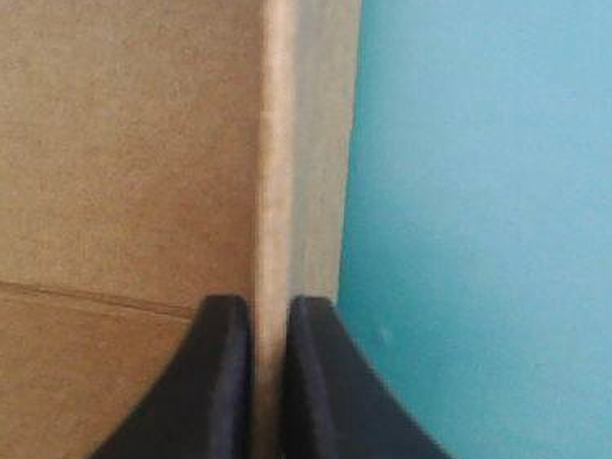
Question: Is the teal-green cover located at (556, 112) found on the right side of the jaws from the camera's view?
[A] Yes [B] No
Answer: [A] Yes

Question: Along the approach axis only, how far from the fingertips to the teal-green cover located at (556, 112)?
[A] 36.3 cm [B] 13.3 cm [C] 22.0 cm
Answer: [B] 13.3 cm

